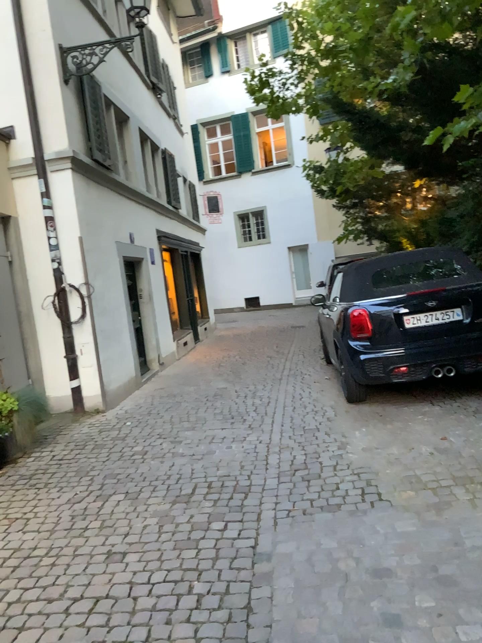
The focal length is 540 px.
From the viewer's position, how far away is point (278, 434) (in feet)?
15.1

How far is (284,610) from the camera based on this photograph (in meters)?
2.20

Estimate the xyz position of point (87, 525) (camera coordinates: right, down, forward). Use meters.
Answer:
(-0.91, 1.25, 3.20)

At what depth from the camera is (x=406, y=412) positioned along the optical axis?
4.66 meters

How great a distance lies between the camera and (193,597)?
7.79 feet

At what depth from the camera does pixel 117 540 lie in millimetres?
2971

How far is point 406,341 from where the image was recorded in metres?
4.95

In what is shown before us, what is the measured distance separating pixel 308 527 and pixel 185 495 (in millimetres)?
957

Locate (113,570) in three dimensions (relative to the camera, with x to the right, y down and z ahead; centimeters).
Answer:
(-63, 127, 266)

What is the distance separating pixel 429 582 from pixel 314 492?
1132mm

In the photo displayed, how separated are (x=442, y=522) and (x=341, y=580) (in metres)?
0.71

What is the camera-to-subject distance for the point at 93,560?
278 centimetres

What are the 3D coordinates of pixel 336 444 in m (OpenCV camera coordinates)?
(0.74, 1.00, 4.13)

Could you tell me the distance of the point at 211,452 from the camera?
4.33 m

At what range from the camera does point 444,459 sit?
3.52 meters
